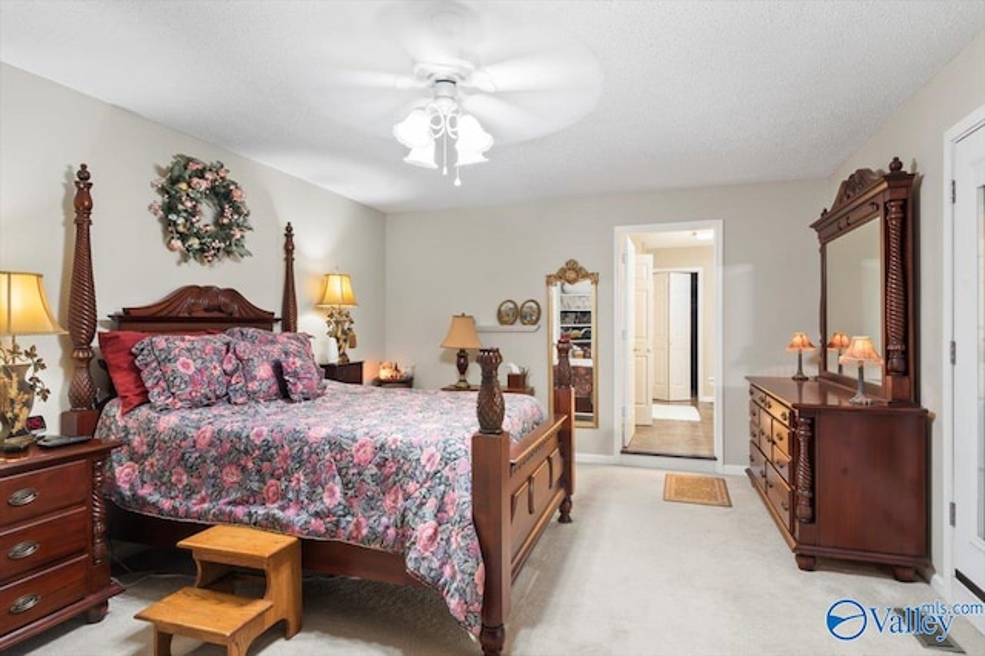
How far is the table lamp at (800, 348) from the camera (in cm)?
414.1
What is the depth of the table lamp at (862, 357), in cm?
294.3
